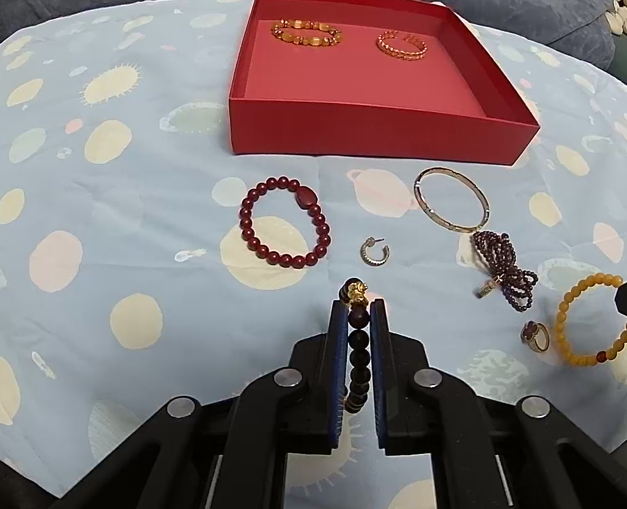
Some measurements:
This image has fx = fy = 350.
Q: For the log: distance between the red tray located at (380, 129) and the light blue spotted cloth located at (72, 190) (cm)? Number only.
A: 23.6
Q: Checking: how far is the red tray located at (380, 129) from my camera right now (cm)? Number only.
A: 22.9
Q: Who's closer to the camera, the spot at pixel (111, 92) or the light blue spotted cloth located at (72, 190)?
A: light blue spotted cloth located at (72, 190)
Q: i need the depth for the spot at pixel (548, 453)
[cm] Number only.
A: 4.9
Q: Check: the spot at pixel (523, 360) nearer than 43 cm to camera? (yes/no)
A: yes
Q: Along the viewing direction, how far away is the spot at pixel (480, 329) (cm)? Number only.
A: 19.7
